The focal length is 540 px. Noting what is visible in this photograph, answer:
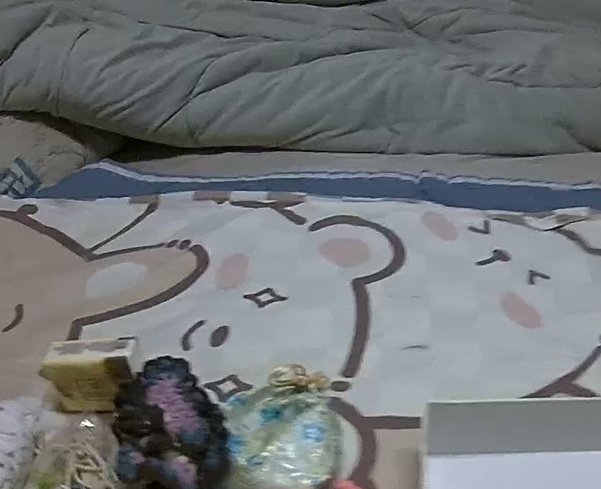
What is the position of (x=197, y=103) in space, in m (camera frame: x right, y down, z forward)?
(-0.141, -0.198, 0.730)

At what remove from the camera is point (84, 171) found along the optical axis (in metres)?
0.64

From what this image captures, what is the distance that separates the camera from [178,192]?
60.0cm

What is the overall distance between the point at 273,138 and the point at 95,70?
26.7 cm

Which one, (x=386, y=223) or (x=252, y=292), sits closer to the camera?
(x=252, y=292)

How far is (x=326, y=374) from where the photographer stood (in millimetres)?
390

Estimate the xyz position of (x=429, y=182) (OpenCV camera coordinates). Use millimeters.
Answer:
(150, -77, 633)

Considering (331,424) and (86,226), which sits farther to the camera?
(86,226)

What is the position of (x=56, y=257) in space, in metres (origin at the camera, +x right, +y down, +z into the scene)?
(-0.261, 0.004, 0.547)

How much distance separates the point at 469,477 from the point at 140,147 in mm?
695

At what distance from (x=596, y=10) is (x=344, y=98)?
1.836ft

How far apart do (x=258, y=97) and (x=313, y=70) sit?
3.47 inches

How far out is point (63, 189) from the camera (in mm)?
621

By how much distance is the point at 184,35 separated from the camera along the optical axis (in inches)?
30.63

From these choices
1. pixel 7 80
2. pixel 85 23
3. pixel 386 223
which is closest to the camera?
pixel 386 223

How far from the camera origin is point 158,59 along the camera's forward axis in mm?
728

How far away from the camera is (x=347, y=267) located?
1.609 feet

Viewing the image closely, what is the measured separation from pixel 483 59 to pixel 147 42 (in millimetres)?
484

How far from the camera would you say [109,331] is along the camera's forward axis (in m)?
0.45

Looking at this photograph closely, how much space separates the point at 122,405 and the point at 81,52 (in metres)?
0.58

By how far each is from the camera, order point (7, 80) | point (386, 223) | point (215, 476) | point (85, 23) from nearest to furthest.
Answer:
point (215, 476)
point (386, 223)
point (7, 80)
point (85, 23)

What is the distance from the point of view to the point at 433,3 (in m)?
0.92

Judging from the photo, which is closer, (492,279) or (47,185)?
(492,279)
